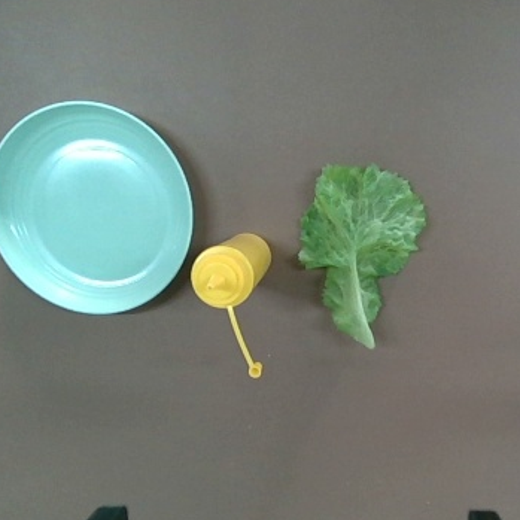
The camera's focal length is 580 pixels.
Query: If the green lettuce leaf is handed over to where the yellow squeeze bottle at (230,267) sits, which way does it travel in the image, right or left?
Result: left
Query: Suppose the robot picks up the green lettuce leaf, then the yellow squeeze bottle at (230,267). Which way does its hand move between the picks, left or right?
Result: left
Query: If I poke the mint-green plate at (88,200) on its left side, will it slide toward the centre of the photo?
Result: yes
